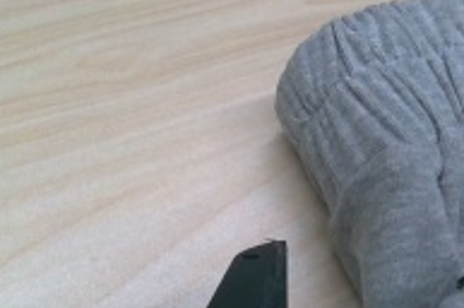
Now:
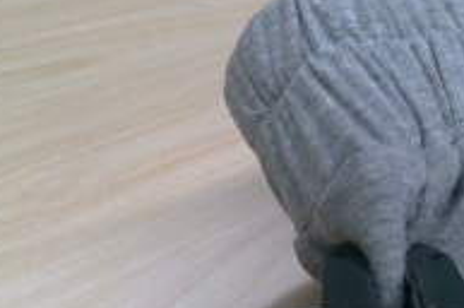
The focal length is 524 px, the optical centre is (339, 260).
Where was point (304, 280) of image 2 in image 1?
hidden
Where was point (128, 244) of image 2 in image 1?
[196, 126]
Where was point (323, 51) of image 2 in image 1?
moved
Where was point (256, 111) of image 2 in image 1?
moved
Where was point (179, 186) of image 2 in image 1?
[253, 71]
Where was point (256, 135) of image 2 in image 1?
moved
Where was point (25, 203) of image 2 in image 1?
[81, 71]
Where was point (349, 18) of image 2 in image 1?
moved
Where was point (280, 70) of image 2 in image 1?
moved
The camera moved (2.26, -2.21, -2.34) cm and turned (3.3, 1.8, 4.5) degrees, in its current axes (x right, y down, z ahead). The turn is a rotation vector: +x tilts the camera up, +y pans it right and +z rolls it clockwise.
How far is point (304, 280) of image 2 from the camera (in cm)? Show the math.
Same point in image 1: hidden, so can't triangulate
Depth ≈ 18.6 cm
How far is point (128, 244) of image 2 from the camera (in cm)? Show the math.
Same point in image 1: (196, 126)
Lens distortion: small
Without the rotation = (196, 126) rotated by (-3.3, -1.8, -4.5) degrees = (171, 169)
Parallax in y = 169 − 244 = -75 px
Pixels from centre = 169 − 260 = -91 px
Depth = (focal length × move down − pixels from centre × move ahead) / parallax = (524 × (-2.21) − (-91) × (-2.34)) / (-75) = (-1158.04 − 212.94) / (-75) = -1370.98 / (-75) = 18.3 cm
